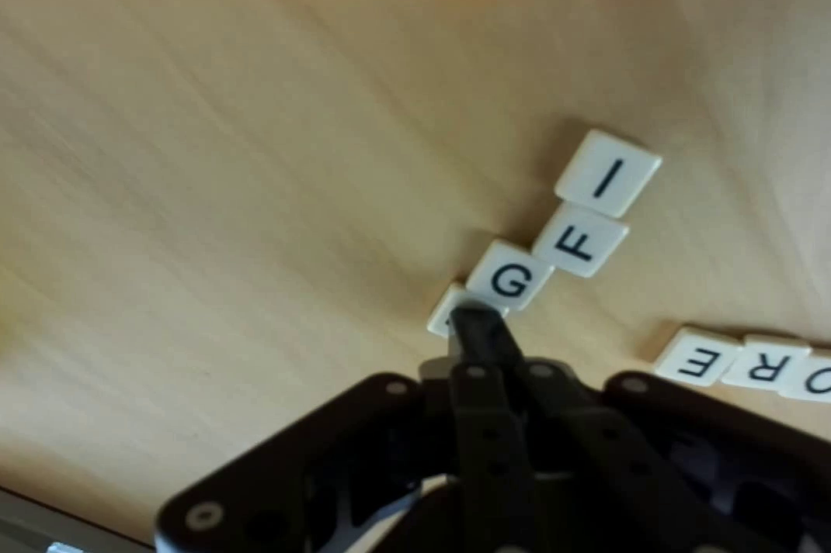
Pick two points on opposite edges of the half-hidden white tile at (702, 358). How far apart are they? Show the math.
Real size ≈ 2.0 cm
Endpoints: (665, 349), (729, 365)
Size in pixels = √((729 − 665)² + (365 − 349)²) = 66 px
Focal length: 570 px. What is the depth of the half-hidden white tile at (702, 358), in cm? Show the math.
Distance = focal length × real size ÷ size in pixels = 570 × 2.0 ÷ 66 = 17.3 cm
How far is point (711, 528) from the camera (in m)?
0.07
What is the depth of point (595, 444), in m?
0.10
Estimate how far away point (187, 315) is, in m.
0.18
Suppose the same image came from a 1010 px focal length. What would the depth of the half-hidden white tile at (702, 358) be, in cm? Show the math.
Distance = focal length × real size ÷ size in pixels = 1010 × 2.0 ÷ 66 = 30.6 cm
